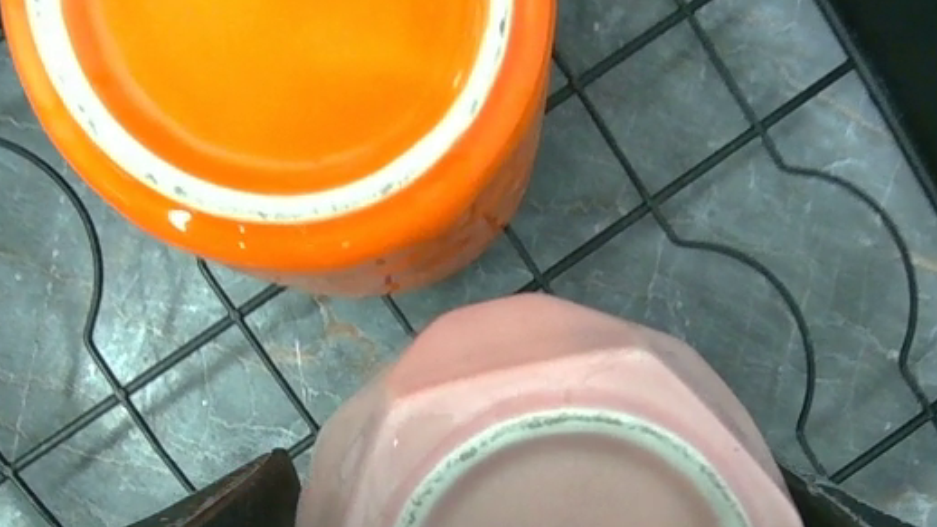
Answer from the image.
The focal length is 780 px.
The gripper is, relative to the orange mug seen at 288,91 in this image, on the right.
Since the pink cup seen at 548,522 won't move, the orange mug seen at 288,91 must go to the right in the image to meet it.
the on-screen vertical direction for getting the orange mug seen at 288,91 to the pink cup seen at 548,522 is down
